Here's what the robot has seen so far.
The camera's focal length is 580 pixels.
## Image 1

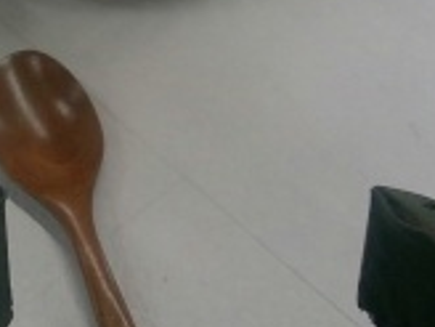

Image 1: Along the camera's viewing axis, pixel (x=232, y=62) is 258 mm out.
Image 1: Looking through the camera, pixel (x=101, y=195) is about 211 mm away.
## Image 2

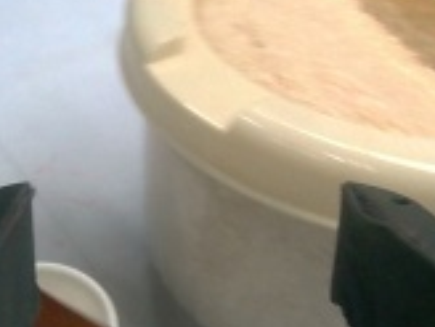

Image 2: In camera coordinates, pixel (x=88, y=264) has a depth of 310 mm.
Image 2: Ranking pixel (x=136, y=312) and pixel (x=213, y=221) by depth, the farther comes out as pixel (x=136, y=312).
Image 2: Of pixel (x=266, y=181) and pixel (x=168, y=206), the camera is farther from pixel (x=168, y=206).
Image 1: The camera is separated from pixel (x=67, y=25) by 260 mm.
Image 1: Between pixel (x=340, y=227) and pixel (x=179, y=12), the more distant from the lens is pixel (x=179, y=12).
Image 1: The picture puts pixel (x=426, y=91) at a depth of 263 mm.
